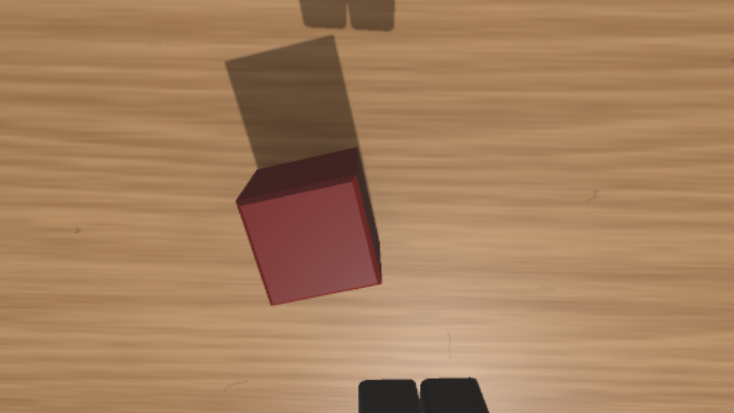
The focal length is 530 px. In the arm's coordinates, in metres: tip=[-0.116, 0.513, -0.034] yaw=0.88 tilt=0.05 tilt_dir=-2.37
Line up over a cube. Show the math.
Cube: at (311, 228)
Going straight down, the gripper lands at: (396, 253)
Offset right in the image ≈ -0.021 m
Offset up in the image ≈ 0.019 m
Image right, in the arm's axes = (cos(yaw), sin(yaw)) = (cos(0.88), sin(0.88)) = (0.637, 0.771)
Image up, in the arm's axes = (-sin(yaw), cos(yaw)) = (-0.771, 0.637)
Move = offset right × image right + offset up × image up = -0.021 × (0.637, 0.771) + 0.019 × (-0.771, 0.637) = (-0.028, -0.004) m
Target = tip + move = (-0.116, 0.513) + (-0.028, -0.004) = (-0.144, 0.509) m
Distance to move = √((-0.028)² + (-0.004)²) = 0.028 m
Lined up before the move (within 0.02 m)? 0.028 ≥ 0.02, so no
